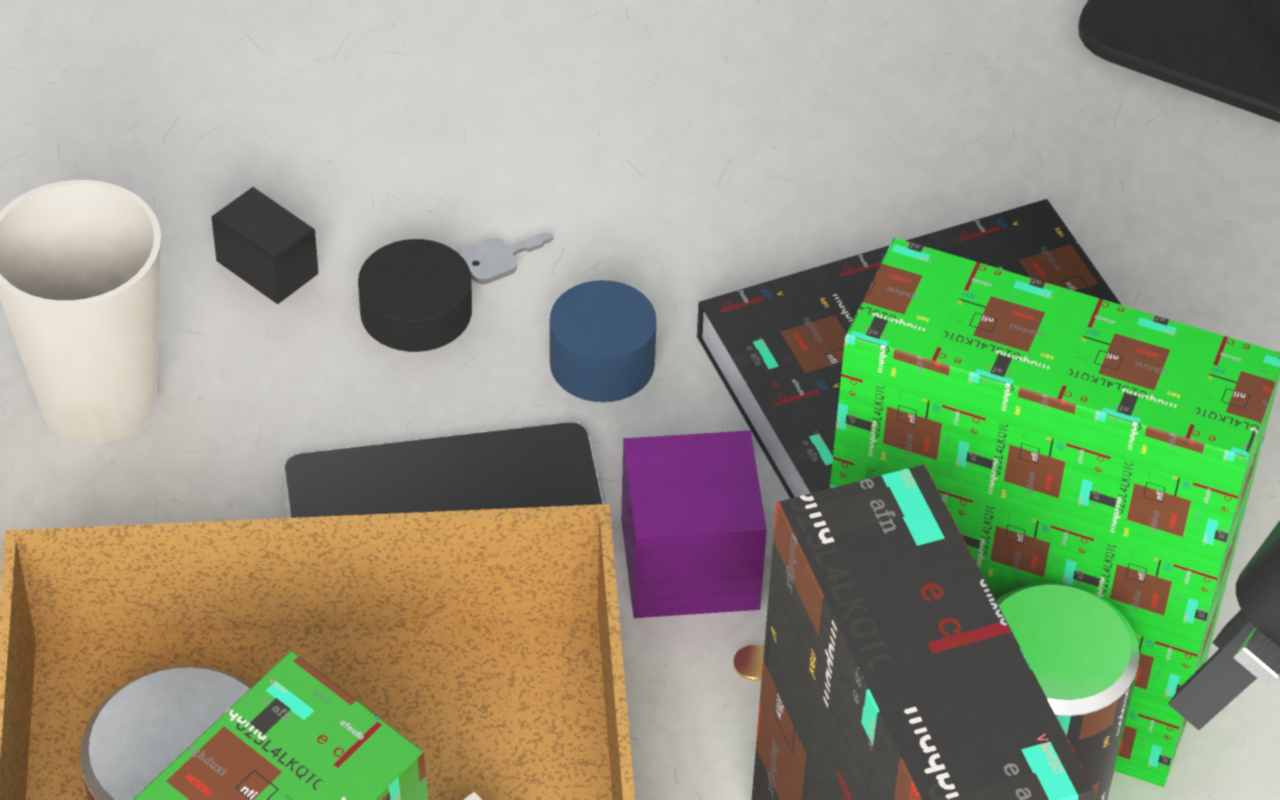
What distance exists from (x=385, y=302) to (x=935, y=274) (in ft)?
1.152

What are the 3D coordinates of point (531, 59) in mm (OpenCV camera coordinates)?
(-57, -179, 1683)

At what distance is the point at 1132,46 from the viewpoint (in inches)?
66.32

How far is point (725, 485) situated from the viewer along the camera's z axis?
1.419 m

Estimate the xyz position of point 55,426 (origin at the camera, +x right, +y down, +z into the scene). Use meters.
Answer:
(-0.275, 0.012, 1.502)

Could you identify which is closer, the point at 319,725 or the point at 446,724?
the point at 319,725

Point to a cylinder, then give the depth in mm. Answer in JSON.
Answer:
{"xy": [415, 295], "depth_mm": 1539}

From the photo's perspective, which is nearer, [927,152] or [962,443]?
[962,443]

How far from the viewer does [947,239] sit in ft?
5.138

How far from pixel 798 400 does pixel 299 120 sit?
32.7 centimetres

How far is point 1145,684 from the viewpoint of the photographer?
134.1cm

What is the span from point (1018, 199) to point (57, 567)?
20.97 inches

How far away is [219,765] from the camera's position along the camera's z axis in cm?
126.7

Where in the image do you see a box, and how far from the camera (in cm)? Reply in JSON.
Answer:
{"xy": [1066, 449], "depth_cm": 125.5}

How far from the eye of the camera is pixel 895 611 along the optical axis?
1.178 meters

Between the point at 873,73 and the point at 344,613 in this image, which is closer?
the point at 344,613

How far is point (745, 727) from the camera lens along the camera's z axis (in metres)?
1.404

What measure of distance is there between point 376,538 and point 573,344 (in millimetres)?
171

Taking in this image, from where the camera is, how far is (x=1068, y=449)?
1.255 m
